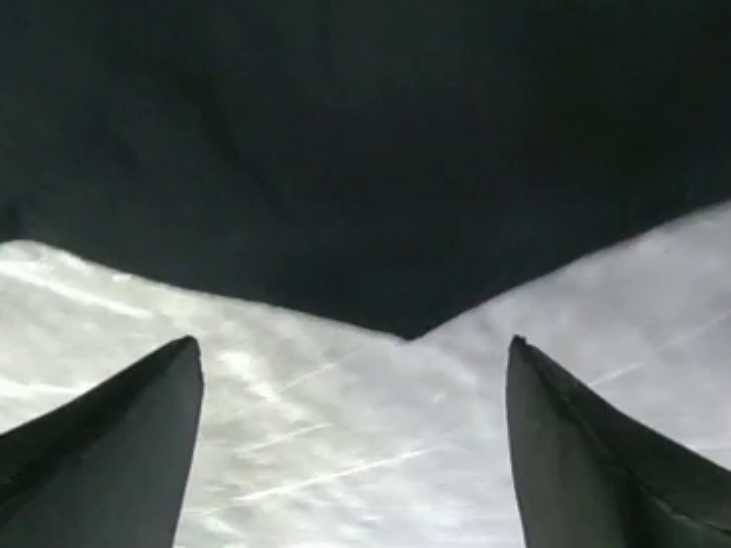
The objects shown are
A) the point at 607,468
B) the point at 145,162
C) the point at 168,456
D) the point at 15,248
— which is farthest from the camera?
the point at 15,248

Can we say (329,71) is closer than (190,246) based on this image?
Yes

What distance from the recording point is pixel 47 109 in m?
0.144

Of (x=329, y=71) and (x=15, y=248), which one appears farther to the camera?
(x=15, y=248)

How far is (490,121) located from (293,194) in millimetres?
39

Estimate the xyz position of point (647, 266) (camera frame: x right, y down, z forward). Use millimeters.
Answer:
(62, -2, 172)

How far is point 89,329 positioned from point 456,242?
0.406 ft

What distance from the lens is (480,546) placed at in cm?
26.9

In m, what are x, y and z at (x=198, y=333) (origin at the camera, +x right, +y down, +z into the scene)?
(-0.046, 0.016, 0.220)

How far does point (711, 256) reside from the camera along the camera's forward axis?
0.546 feet

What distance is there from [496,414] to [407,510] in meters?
0.064

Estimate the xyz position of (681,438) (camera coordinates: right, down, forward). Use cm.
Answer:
(8.4, 4.4, 20.9)

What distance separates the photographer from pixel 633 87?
135 mm

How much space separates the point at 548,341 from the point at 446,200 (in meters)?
0.062

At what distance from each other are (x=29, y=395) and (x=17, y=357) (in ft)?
0.065

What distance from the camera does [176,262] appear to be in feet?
0.553

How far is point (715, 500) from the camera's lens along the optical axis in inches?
2.98

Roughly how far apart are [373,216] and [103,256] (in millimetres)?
61

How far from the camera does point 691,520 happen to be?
0.067 metres

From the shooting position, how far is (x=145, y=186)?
15.1cm

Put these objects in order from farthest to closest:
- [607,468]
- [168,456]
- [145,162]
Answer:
[145,162] > [168,456] > [607,468]

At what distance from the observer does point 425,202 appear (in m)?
0.150

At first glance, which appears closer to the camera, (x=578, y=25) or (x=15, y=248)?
(x=578, y=25)
